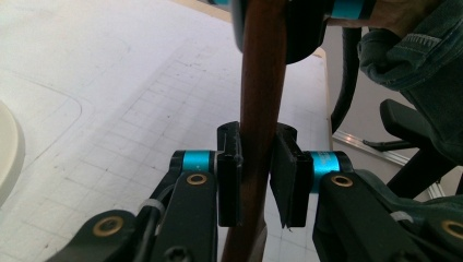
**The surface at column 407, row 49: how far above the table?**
13.1 centimetres

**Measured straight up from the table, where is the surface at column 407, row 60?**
12.3 centimetres

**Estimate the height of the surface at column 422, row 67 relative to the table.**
12.3 centimetres

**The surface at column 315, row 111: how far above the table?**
0.0 centimetres

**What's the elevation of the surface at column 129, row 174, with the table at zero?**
0.0 centimetres

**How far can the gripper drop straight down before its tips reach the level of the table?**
11.7 centimetres

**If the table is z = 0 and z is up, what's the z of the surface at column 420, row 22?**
15.6 centimetres

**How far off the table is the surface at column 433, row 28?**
15.6 centimetres

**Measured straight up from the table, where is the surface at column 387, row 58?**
11.3 centimetres

